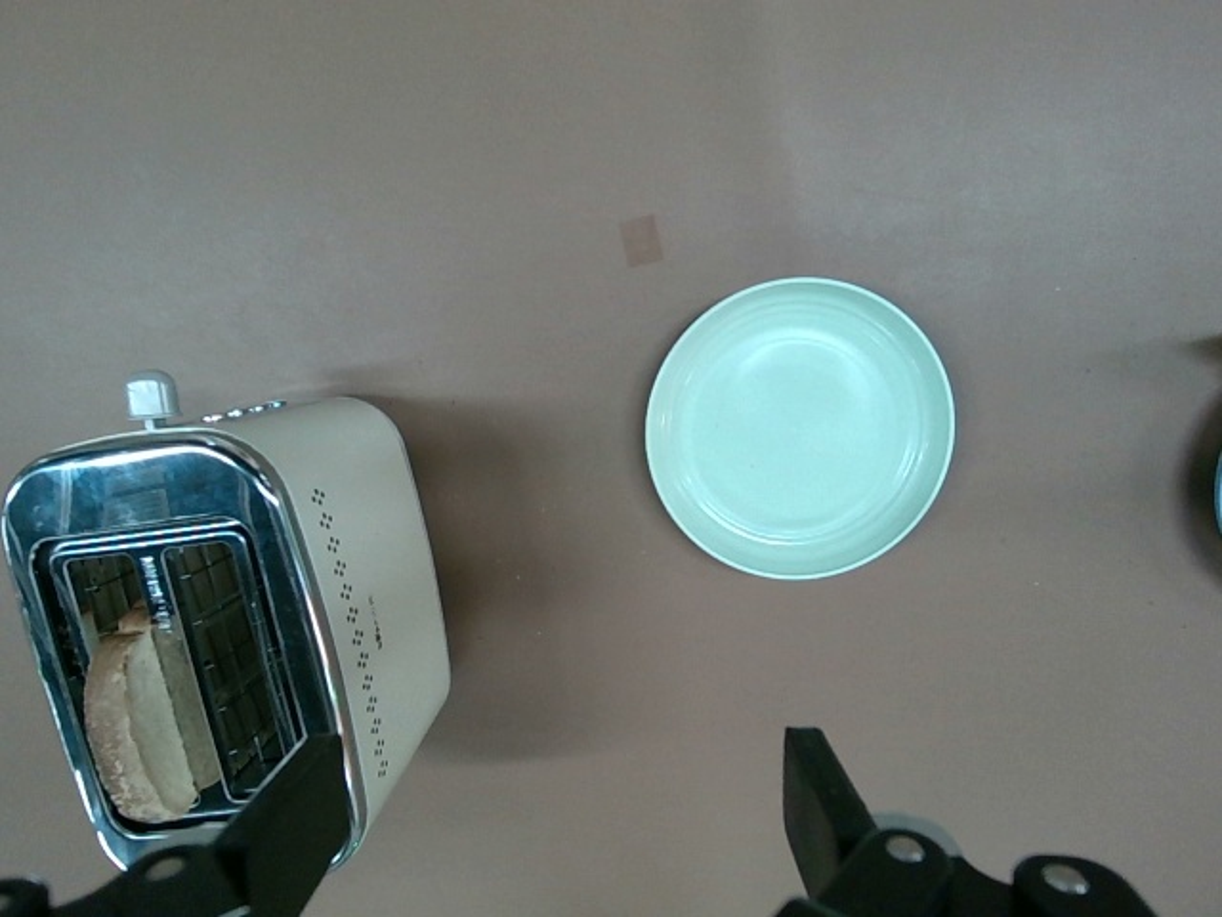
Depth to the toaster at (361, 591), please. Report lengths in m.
The depth is 0.407m.
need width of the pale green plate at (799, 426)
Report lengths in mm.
Best guess: 204mm.
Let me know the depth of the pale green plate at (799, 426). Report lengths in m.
Its depth is about 0.498m.
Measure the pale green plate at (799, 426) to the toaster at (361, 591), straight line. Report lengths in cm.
They're about 29.4cm apart.
